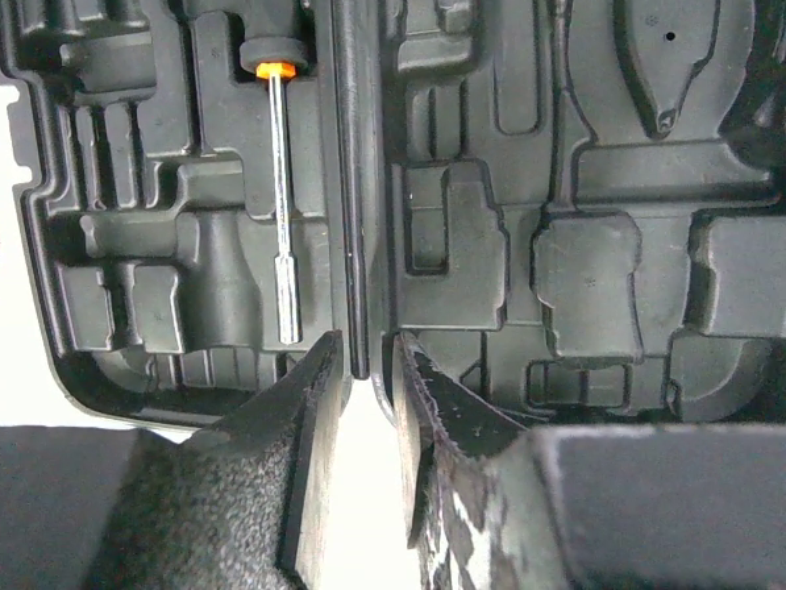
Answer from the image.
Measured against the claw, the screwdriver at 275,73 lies left.
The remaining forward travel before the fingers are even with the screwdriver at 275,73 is 9.5cm.
